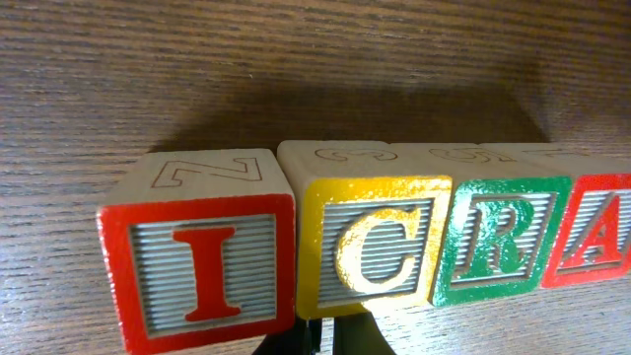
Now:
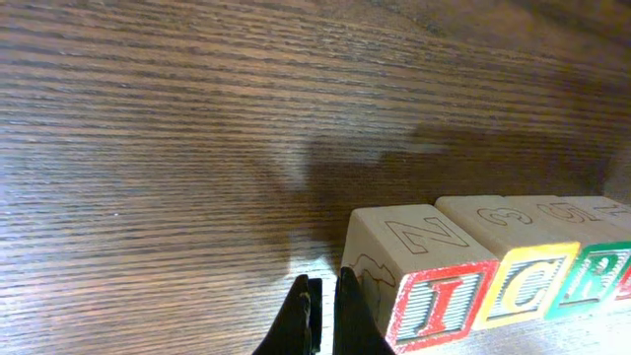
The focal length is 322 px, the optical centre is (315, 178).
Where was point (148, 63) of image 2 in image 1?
out of view
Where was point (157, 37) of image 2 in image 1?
out of view
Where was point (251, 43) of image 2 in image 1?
out of view
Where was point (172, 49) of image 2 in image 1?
out of view
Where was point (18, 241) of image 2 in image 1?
out of view
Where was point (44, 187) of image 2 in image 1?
out of view
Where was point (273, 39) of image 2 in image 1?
out of view
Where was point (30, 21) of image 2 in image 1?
out of view
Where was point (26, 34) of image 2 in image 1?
out of view
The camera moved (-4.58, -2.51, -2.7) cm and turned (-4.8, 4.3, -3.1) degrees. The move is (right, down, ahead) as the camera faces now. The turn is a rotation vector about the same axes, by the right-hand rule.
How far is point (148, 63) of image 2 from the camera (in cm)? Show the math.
Same point in image 1: out of view, so can't triangulate
Depth by eye ~ 6.7 cm
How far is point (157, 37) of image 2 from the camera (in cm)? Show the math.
Same point in image 1: out of view, so can't triangulate
Depth by eye ~ 6.6 cm
